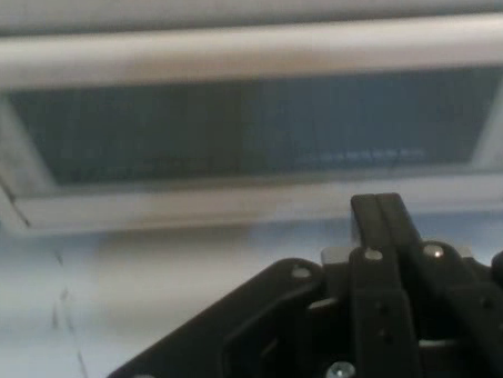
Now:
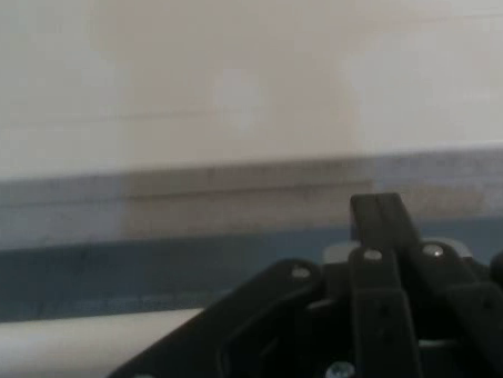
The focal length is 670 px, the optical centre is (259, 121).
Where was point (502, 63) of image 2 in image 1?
out of view
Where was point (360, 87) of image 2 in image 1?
out of view
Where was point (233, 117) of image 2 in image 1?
out of view
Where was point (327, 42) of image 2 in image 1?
out of view
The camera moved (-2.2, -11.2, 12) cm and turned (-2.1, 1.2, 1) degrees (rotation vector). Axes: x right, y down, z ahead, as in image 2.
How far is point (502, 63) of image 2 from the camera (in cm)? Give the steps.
In image 1: out of view, so can't triangulate
Depth ~ 22.7 cm
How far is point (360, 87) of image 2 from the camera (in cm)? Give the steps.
In image 1: out of view, so can't triangulate
Depth ~ 22.3 cm
